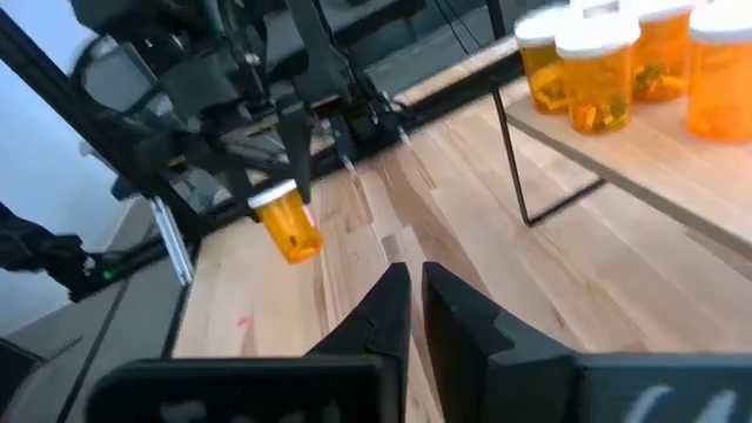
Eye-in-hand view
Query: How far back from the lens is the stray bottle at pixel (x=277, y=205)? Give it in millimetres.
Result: About 351 millimetres.
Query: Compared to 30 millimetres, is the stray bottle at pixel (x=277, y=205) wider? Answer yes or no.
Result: Yes.
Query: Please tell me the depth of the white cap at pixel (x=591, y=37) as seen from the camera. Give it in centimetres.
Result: About 22.7 centimetres.
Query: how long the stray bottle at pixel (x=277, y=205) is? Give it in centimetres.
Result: About 7.7 centimetres.
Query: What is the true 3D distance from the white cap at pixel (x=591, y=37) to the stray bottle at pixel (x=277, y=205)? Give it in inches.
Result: About 10.7 inches.
